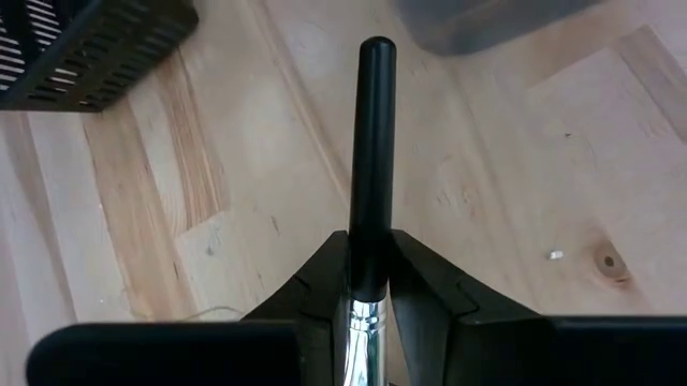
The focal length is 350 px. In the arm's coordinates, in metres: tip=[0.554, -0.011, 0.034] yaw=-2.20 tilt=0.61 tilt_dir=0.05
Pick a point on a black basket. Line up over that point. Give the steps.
Black basket: at (82, 46)
Going straight down, the gripper lands at: (376, 252)
Gap right in the image: about -0.133 m
Gap up in the image: about 0.090 m
Image right, in the arm's axes = (cos(yaw), sin(yaw)) = (cos(-2.20), sin(-2.20)) = (-0.589, -0.808)
Image up, in the arm's axes = (-sin(yaw), cos(yaw)) = (0.808, -0.589)
Move = gap right * image right + gap up * image up = -0.133 * (-0.589, -0.808) + 0.090 * (0.808, -0.589) = (0.151, 0.054) m
Target = tip + move = (0.554, -0.011) + (0.151, 0.054) = (0.705, 0.043) m
Distance to move = sqrt(0.151^2 + 0.054^2) = 0.160 m
Lined up already (within 0.02 m)? 0.160 >= 0.02, so no
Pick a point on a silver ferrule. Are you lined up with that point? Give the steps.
Silver ferrule: at (366, 339)
Going straight down, the gripper lands at: (376, 252)
Gap right in the image: about -0.002 m
Gap up in the image: about -0.026 m
Image right, in the arm's axes = (cos(yaw), sin(yaw)) = (cos(-2.20), sin(-2.20)) = (-0.589, -0.808)
Image up, in the arm's axes = (-sin(yaw), cos(yaw)) = (0.808, -0.589)
Move = gap right * image right + gap up * image up = -0.002 * (-0.589, -0.808) + (-0.026) * (0.808, -0.589) = (-0.020, 0.017) m
Target = tip + move = (0.554, -0.011) + (-0.020, 0.017) = (0.534, 0.006) m
Distance to move = sqrt((-0.020)^2 + 0.017^2) = 0.026 m
Lined up (within 0.02 m)? 0.026 >= 0.02, so no
